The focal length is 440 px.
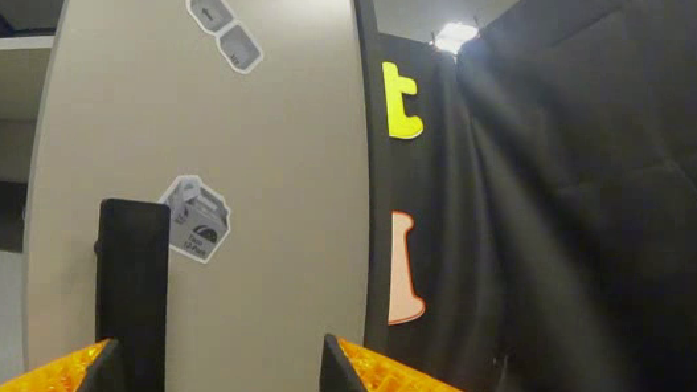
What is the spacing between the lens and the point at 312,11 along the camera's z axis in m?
0.316

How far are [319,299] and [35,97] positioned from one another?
0.425 m

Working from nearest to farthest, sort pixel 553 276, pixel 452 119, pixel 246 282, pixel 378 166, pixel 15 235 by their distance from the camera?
pixel 246 282 < pixel 378 166 < pixel 15 235 < pixel 553 276 < pixel 452 119

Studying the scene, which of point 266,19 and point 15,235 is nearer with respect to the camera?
point 266,19

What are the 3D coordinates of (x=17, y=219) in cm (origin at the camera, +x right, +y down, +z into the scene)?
(-45.4, 4.7, 46.0)

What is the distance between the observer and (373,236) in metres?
0.329

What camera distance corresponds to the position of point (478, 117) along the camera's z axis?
1.182m

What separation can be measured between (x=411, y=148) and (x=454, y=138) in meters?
0.161

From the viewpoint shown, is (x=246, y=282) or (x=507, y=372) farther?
(x=507, y=372)

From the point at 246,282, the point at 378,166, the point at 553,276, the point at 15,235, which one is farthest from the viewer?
the point at 553,276

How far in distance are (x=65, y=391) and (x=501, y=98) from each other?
117.6 centimetres

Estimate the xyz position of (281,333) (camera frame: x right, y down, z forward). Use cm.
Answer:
(-4.0, 10.4, 26.8)

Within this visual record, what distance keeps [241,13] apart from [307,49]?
2.45 inches

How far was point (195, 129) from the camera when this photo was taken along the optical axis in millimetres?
232

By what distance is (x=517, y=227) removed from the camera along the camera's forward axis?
3.358 ft

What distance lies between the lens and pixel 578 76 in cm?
84.3

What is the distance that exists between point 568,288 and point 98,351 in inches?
37.96

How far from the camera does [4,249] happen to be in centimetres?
45.1

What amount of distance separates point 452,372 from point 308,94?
95.1cm

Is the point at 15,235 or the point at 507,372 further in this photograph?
the point at 507,372

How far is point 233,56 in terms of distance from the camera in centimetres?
25.6

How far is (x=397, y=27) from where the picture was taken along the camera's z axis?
5.419 feet

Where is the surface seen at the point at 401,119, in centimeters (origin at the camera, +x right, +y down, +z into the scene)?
(14.8, -22.5, 112.1)
